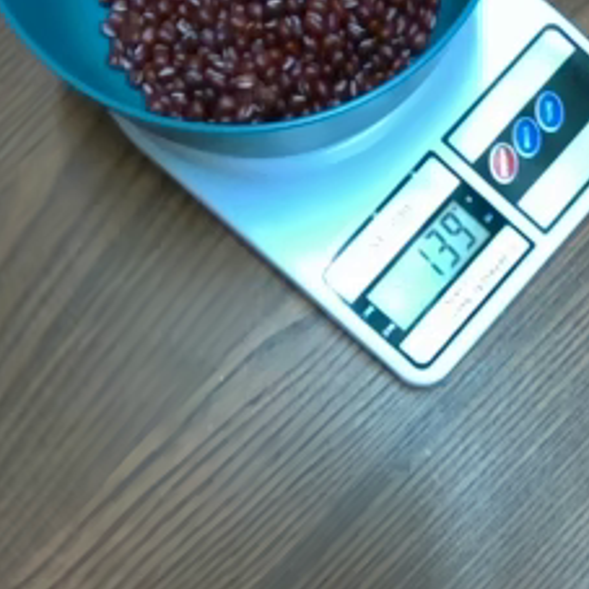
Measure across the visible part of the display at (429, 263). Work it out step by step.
Physical span ~ 5.2 cm
Edge pixels: (384, 315), (472, 216)
Span in the image = sqrt((472 - 384)**2 + (315 - 216)**2) = 132 px
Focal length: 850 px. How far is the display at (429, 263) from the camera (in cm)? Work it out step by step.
Depth = focal length * physical span / span in the image = 850 * 5.2 / 132 = 33.5 cm
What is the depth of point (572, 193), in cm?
33.6
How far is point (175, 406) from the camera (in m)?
0.337
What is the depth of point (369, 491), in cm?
33.5
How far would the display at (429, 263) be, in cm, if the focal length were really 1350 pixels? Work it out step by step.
Depth = focal length * physical span / span in the image = 1350 * 5.2 / 132 = 53.2 cm
